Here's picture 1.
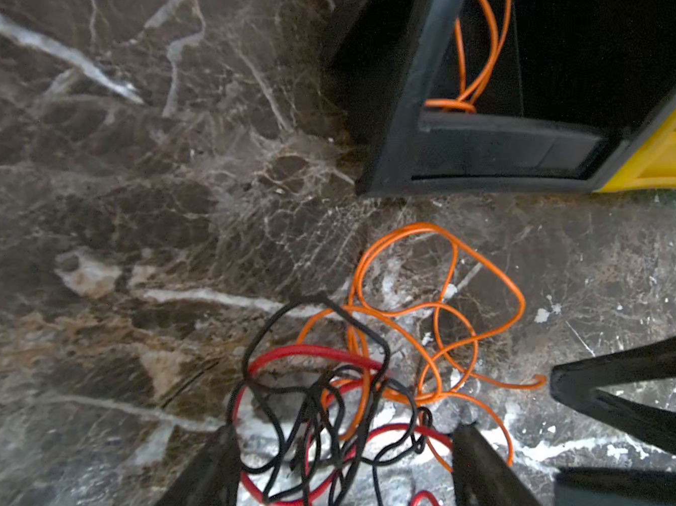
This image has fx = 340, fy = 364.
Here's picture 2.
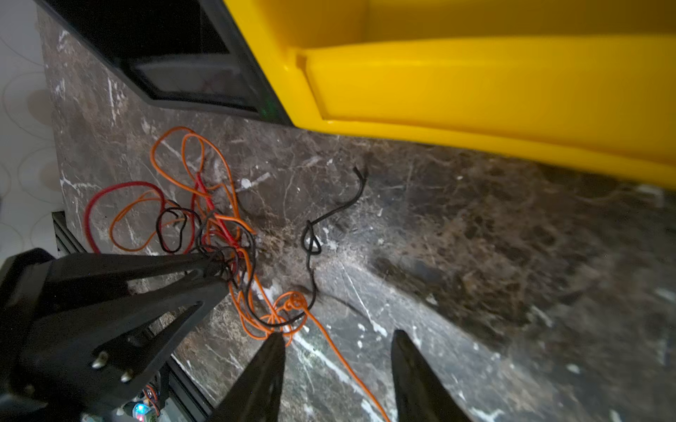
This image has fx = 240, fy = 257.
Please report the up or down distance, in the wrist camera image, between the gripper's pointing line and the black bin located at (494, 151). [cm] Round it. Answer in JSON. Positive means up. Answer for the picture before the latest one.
{"up_cm": 6}
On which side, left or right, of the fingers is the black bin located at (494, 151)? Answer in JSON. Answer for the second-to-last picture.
{"value": "right"}
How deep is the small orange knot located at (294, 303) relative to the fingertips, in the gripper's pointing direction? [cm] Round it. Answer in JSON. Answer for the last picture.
{"value_cm": 5}
